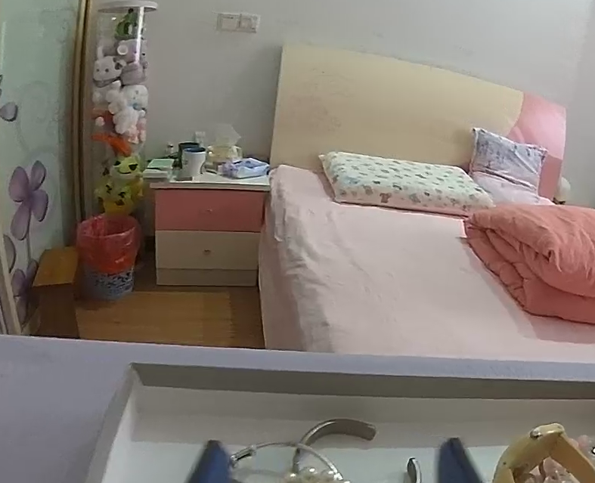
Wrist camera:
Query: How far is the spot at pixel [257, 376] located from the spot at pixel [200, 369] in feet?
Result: 0.1
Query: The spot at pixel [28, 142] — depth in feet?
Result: 4.7
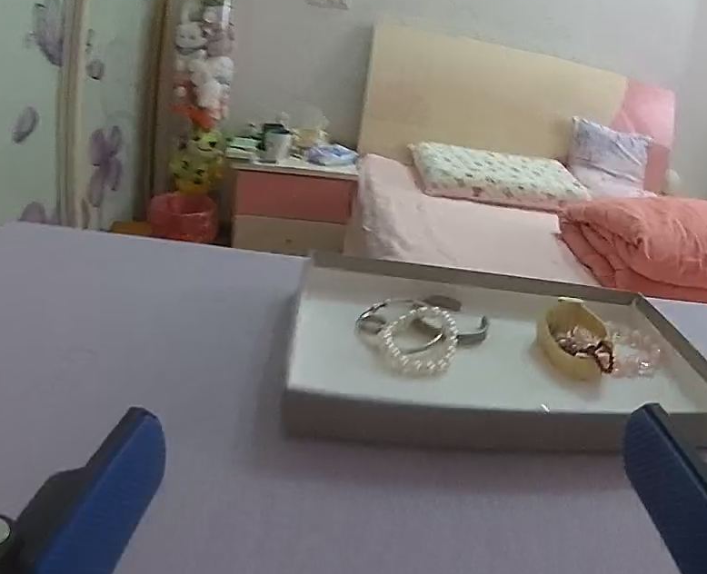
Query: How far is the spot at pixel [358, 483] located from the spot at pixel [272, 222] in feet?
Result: 6.2
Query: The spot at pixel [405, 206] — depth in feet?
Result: 5.9
